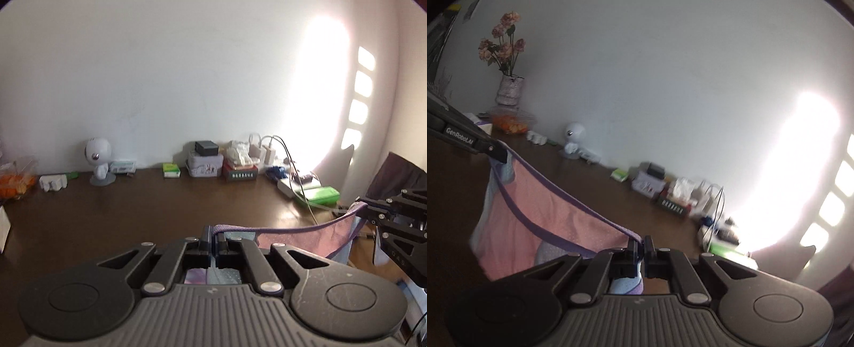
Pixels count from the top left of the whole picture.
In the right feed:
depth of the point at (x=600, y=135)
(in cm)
75 cm
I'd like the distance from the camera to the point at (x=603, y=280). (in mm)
67 mm
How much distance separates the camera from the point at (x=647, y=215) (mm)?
549 mm
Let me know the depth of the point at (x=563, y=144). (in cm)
80 cm
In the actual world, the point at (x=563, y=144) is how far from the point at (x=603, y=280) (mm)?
836 mm
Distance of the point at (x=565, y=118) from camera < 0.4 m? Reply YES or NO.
NO
